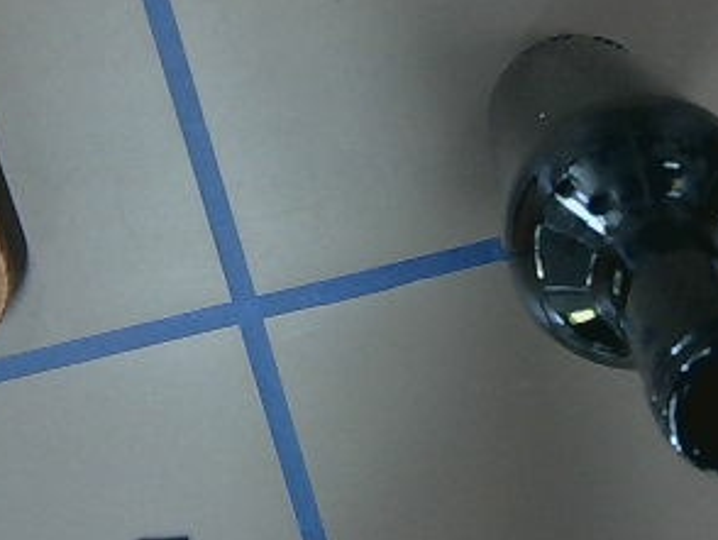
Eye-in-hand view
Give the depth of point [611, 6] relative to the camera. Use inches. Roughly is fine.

16 in

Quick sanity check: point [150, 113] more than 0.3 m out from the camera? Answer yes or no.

yes

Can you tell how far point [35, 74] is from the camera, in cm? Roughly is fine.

44 cm

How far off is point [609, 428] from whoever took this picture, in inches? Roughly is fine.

19 in

